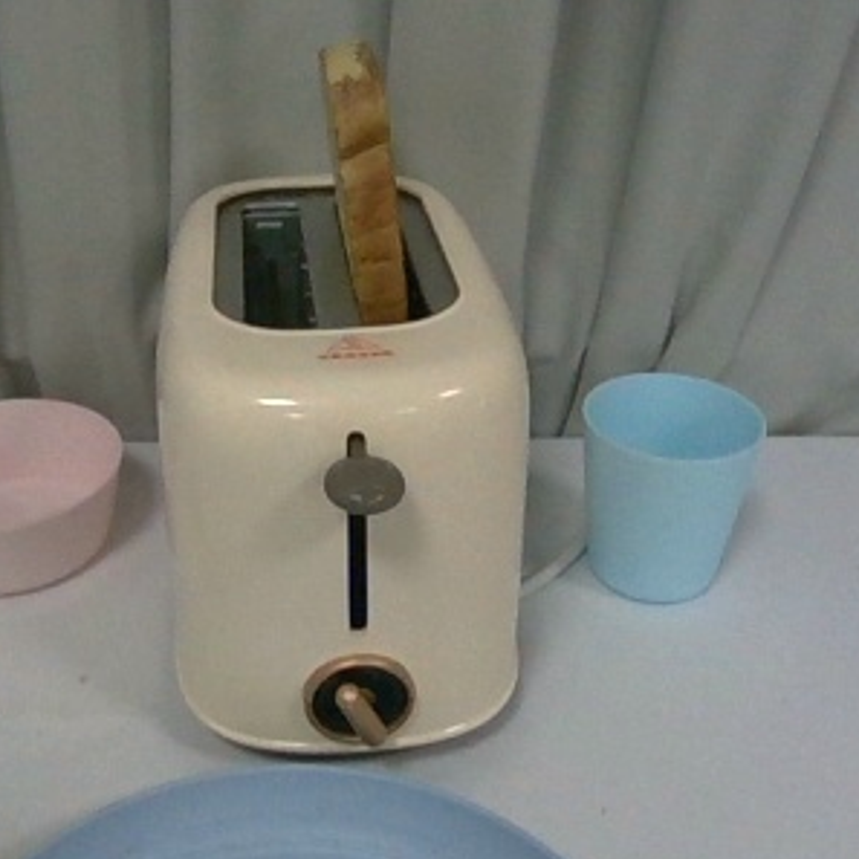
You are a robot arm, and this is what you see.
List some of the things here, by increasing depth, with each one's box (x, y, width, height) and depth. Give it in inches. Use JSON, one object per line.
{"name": "cream toaster", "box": [156, 176, 373, 579], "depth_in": 13.5}
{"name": "bread slice", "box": [321, 40, 87, 284], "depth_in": 15.9}
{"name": "light blue cup", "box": [581, 373, 185, 231], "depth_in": 18.2}

